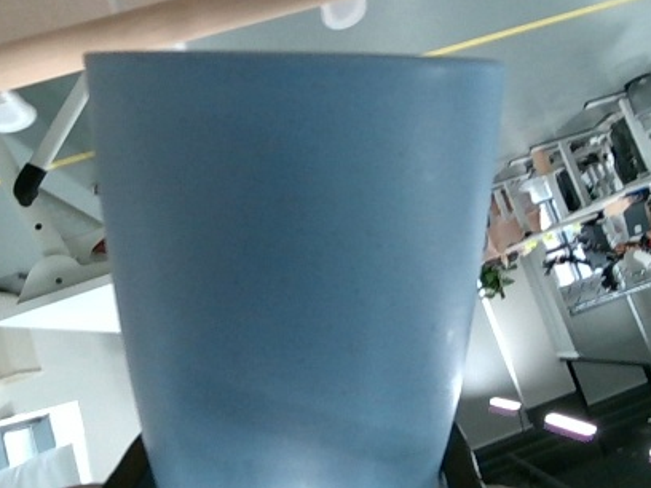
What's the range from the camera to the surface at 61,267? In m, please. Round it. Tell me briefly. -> The z-distance from the camera to the surface at 61,267 is 1.63m.
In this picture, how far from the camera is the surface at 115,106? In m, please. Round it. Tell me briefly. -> The depth of the surface at 115,106 is 0.09m.
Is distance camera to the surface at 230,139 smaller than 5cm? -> no
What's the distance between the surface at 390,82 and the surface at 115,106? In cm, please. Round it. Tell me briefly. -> Between the surface at 390,82 and the surface at 115,106, the distance is 4cm.
